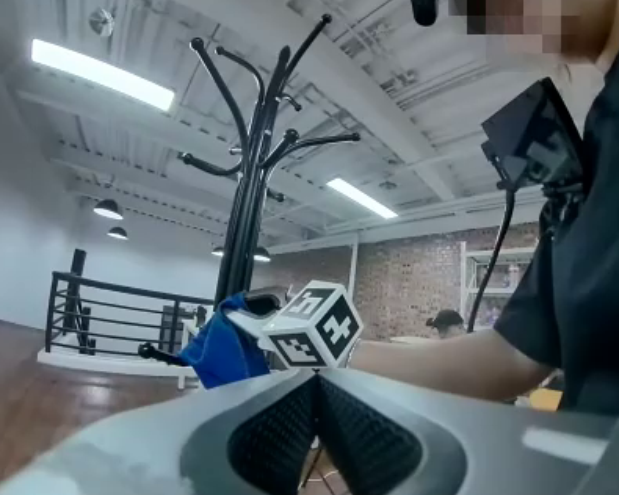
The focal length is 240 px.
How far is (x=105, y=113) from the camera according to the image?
6.377 feet

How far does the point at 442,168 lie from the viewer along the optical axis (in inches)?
101.20

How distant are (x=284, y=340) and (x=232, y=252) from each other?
198mm

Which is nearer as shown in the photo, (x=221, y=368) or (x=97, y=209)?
(x=221, y=368)

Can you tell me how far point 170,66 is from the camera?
1674mm

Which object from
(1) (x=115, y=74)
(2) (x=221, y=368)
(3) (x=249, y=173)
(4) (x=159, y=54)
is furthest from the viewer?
(4) (x=159, y=54)

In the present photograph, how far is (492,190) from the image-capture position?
3019 mm

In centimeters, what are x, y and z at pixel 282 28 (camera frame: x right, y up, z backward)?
(-16.4, 136.5, -115.8)

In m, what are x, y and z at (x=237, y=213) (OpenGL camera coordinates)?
(-0.121, 0.057, -0.386)

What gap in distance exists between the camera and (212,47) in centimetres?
151.7

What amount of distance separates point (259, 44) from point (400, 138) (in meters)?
1.39

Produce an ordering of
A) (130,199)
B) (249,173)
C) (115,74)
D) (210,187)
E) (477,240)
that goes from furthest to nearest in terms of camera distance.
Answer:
(130,199) > (210,187) > (477,240) > (115,74) > (249,173)

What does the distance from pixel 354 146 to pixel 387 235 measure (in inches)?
76.66

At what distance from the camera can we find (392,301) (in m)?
3.72

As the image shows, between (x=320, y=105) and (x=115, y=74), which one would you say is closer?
(x=115, y=74)

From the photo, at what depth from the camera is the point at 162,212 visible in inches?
218.58

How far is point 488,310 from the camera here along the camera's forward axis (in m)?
2.42

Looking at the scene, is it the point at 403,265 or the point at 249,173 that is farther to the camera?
the point at 403,265

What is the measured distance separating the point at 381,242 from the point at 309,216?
4.889 ft

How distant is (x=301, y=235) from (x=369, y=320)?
2383 mm

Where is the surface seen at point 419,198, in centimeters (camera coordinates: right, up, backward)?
(181.3, 81.8, -367.3)

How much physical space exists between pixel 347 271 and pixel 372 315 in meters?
0.99

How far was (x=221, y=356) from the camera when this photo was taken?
1.004 feet
